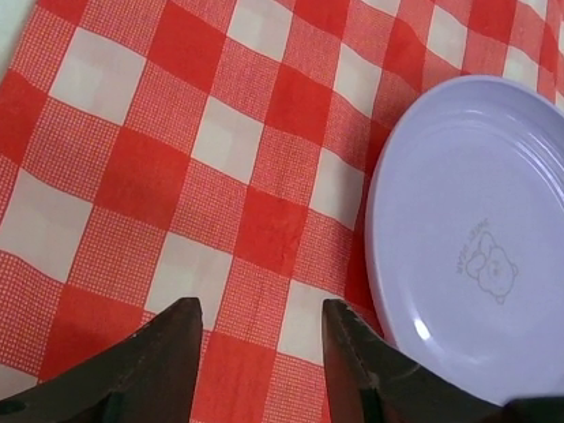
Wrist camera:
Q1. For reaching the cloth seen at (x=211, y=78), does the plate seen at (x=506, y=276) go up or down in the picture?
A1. up

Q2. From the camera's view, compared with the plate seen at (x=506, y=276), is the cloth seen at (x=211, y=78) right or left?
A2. left

